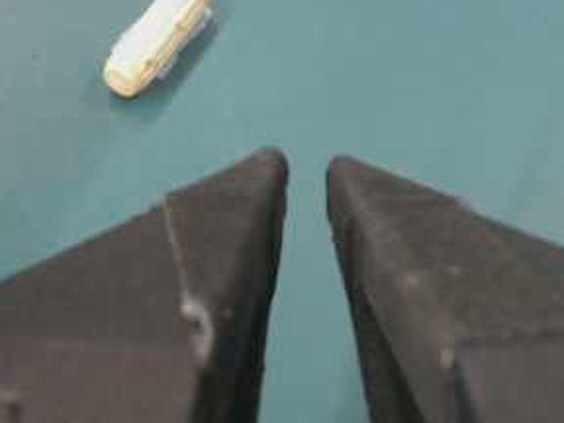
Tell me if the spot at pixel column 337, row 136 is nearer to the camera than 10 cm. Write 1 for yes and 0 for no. 0
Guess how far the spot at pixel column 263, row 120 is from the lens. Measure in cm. Roughly 22.4 cm from the viewpoint.
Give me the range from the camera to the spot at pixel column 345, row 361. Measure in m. It's roughly 0.210 m from the lens.
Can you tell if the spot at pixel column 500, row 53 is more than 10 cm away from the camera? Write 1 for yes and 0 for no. 1
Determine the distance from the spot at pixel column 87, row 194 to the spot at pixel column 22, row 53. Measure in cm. Somewhere around 3.0 cm.
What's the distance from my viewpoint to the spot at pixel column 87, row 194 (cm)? Approximately 21.5 cm.
